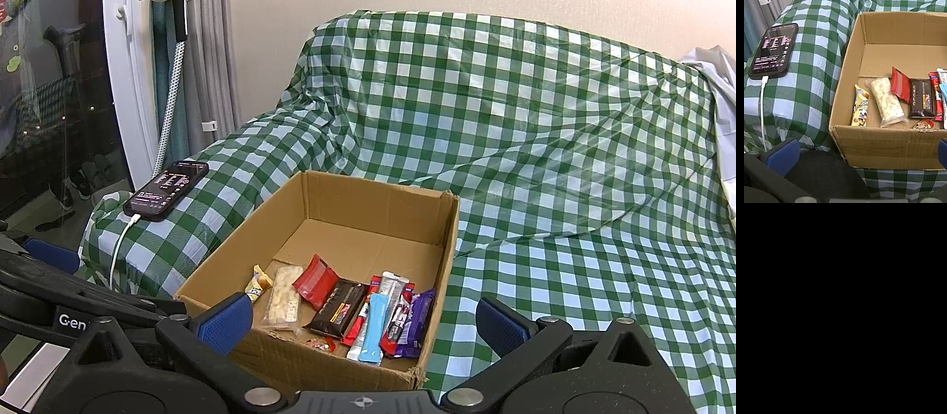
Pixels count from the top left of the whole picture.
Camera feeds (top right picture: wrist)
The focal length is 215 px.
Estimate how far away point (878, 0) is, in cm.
77.9
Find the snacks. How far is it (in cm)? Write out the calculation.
Position in the image: (916, 99)
Endpoints: (910, 98), (934, 98)
Size in pixels = 934 - 910 = 24 px
True size ~ 5.0 cm
Depth = focal length * true size / size in pixels = 215 * 5.0 / 24 = 44.8 cm
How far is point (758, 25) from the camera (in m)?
0.862
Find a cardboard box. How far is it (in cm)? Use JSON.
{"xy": [913, 149], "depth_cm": 33.2}
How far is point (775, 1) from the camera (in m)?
0.995
